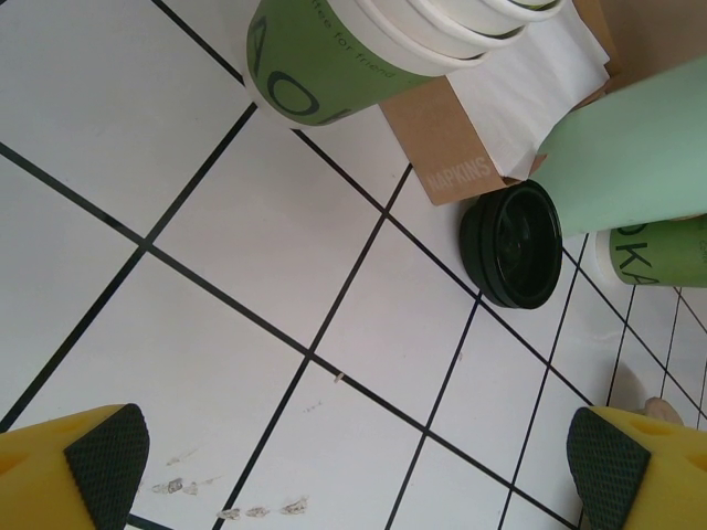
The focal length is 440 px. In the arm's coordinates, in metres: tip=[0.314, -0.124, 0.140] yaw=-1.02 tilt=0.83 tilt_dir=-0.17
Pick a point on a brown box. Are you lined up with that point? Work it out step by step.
Brown box: at (453, 166)
Where the gripper would land, going straight down: (187, 369)
Error right in the picture ≈ 0.143 m
Error up in the picture ≈ 0.118 m
Picture right, in the arm's axes = (cos(yaw), sin(yaw)) = (cos(-1.02), sin(-1.02)) = (0.523, -0.852)
Picture up, in the arm's axes = (-sin(yaw), cos(yaw)) = (0.852, 0.523)
Move = error right × picture right + error up × picture up = 0.143 × (0.523, -0.852) + 0.118 × (0.852, 0.523) = (0.175, -0.060) m
Goal = tip + move = (0.314, -0.124) + (0.175, -0.060) = (0.489, -0.184) m
Distance to move = √(0.175² + (-0.060)²) = 0.185 m
Lined up (within 0.02 m)? 0.185 ≥ 0.02, so no
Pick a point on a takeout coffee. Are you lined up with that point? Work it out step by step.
Takeout coffee: at (652, 252)
Where the gripper would land, going straight down: (187, 369)
Error right in the picture ≈ 0.362 m
Error up in the picture ≈ 0.081 m
Picture right, in the arm's axes = (cos(yaw), sin(yaw)) = (cos(-1.02), sin(-1.02)) = (0.523, -0.852)
Picture up, in the arm's axes = (-sin(yaw), cos(yaw)) = (0.852, 0.523)
Move = error right × picture right + error up × picture up = 0.362 × (0.523, -0.852) + 0.081 × (0.852, 0.523) = (0.258, -0.266) m
Goal = tip + move = (0.314, -0.124) + (0.258, -0.266) = (0.572, -0.390) m
Distance to move = √(0.258² + (-0.266)²) = 0.371 m
Lined up (within 0.02 m)? 0.371 ≥ 0.02, so no
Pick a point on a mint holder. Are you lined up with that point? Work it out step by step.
Mint holder: at (635, 155)
Where the gripper would land, going straight down: (187, 369)
Error right in the picture ≈ 0.258 m
Error up in the picture ≈ 0.133 m
Picture right, in the arm's axes = (cos(yaw), sin(yaw)) = (cos(-1.02), sin(-1.02)) = (0.523, -0.852)
Picture up, in the arm's axes = (-sin(yaw), cos(yaw)) = (0.852, 0.523)
Move = error right × picture right + error up × picture up = 0.258 × (0.523, -0.852) + 0.133 × (0.852, 0.523) = (0.248, -0.150) m
Goal = tip + move = (0.314, -0.124) + (0.248, -0.150) = (0.562, -0.274) m
Distance to move = √(0.248² + (-0.150)²) = 0.290 m
Lined up (within 0.02 m)? 0.290 ≥ 0.02, so no
